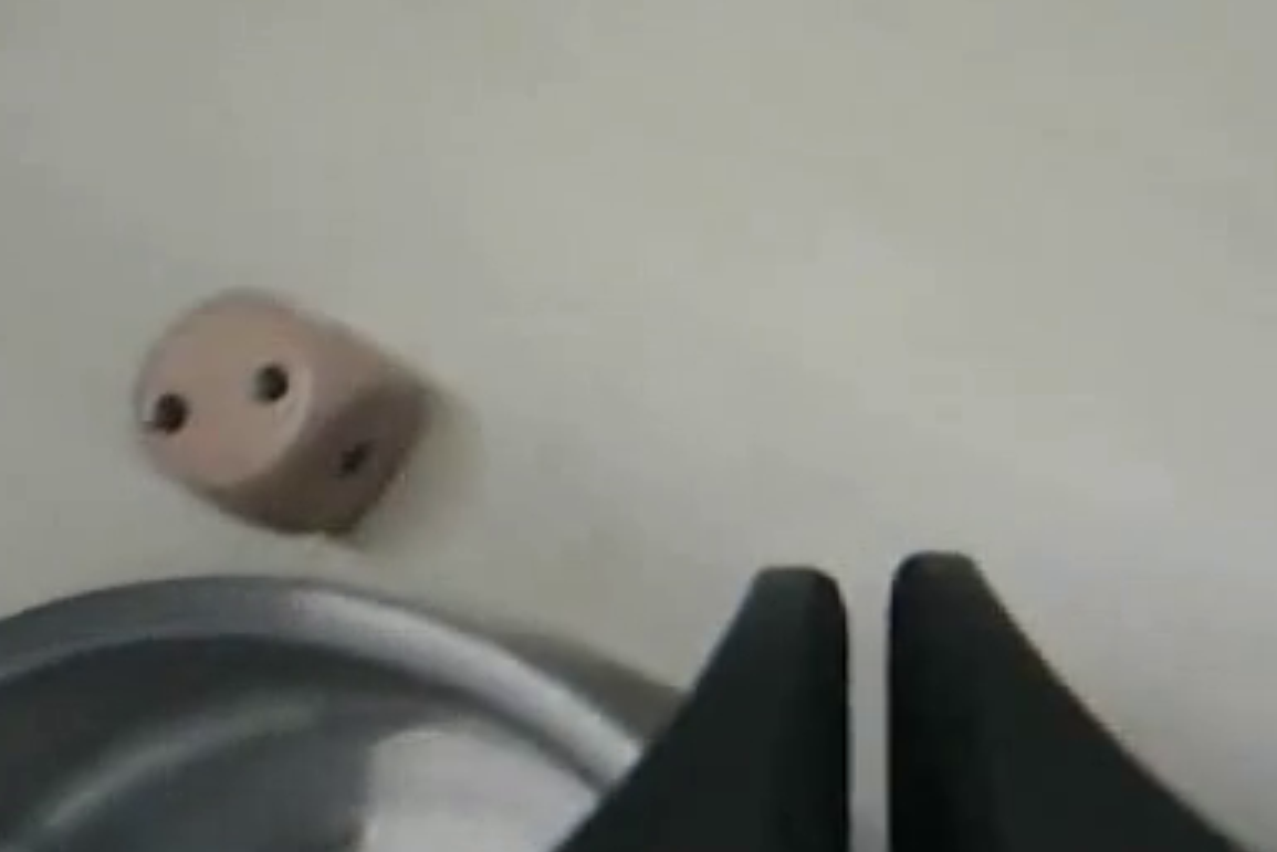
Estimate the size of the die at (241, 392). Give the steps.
Physical size ≈ 3.9 cm
Edges: (158, 343), (388, 481)
Size in pixels = √((388 − 158)² + (481 − 343)²) = 268 px
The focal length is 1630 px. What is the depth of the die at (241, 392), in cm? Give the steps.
Distance from the camera = focal length × physical size / size in pixels = 1630 × 3.9 / 268 = 23.7 cm
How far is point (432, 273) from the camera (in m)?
0.264
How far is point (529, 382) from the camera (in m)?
0.256
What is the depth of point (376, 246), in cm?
26.7
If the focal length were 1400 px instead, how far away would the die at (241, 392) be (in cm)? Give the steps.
Distance from the camera = focal length × physical size / size in pixels = 1400 × 3.9 / 268 = 20.4 cm
